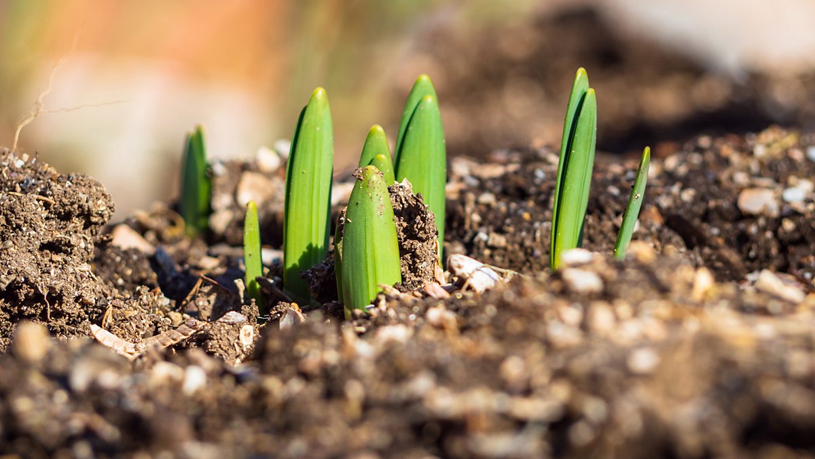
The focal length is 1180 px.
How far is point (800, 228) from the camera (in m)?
0.40
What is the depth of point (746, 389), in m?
0.24
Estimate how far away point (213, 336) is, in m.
0.32
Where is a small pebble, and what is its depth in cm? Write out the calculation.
Position in the image: (778, 287)
Opposite edges: (758, 277), (803, 300)
Apparent size = √((803 - 758)² + (300 - 277)²) = 51 px
True size ≈ 1.2 cm
Distance from the camera = focal length × true size / apparent size = 1180 × 1.2 / 51 = 27.8 cm
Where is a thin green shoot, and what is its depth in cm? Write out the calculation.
Position in the image: (632, 207)
Opposite edges: (618, 259), (648, 147)
Apparent size = √((648 - 618)² + (259 - 147)²) = 116 px
True size ≈ 3.2 cm
Distance from the camera = focal length × true size / apparent size = 1180 × 3.2 / 116 = 32.6 cm
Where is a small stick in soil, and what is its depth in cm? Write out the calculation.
Position in the image: (33, 196)
Opposite edges: (7, 191), (56, 202)
Apparent size = √((56 - 7)² + (202 - 191)²) = 50 px
True size ≈ 1.4 cm
Distance from the camera = focal length × true size / apparent size = 1180 × 1.4 / 50 = 33.0 cm
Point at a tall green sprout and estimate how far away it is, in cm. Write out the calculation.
Position in the image: (307, 195)
Opposite edges: (297, 300), (318, 88)
Apparent size = √((318 - 297)² + (300 - 88)²) = 213 px
True size ≈ 6.2 cm
Distance from the camera = focal length × true size / apparent size = 1180 × 6.2 / 213 = 34.3 cm
